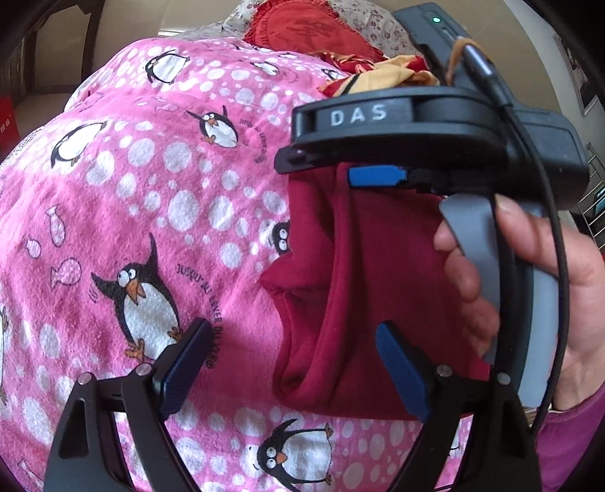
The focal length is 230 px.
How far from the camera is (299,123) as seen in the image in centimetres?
8.5

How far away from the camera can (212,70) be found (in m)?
0.164

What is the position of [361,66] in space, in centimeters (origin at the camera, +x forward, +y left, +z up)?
(27.2, -11.5, 31.9)

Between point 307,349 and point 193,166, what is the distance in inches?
4.98

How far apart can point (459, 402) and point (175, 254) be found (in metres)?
0.137

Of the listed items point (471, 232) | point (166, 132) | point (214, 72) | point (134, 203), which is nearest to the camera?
point (471, 232)

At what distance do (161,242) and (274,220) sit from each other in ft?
0.242

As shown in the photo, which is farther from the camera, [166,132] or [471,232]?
[166,132]

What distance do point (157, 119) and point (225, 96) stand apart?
0.240 feet

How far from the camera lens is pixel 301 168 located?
13.6cm

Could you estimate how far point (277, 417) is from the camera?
10.6 centimetres

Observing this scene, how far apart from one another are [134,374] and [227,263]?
78 mm

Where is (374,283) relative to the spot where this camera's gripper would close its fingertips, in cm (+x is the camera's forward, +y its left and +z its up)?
(1.2, -5.3, 1.9)

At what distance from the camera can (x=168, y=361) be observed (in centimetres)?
7.2

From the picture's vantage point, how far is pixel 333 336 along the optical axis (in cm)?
10.8

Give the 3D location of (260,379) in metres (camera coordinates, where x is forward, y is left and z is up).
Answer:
(0.110, 0.017, -0.064)

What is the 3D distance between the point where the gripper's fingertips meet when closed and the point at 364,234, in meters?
0.076

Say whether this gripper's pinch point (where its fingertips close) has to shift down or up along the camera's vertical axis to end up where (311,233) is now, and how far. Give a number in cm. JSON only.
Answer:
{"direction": "up", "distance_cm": 4.9}

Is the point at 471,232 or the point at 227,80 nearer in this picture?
the point at 471,232

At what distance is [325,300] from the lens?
0.433ft

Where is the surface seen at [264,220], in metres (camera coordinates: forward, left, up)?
(0.147, 0.018, 0.025)

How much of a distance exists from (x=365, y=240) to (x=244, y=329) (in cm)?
9.7

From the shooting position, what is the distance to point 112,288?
85 mm

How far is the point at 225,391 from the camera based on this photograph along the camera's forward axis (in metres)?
0.099

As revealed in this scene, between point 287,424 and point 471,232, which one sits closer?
point 471,232

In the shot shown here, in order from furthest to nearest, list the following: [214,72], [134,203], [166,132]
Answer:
[214,72] → [166,132] → [134,203]

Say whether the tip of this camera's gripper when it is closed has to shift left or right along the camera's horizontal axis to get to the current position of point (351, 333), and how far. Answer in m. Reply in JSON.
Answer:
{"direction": "right", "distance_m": 0.033}
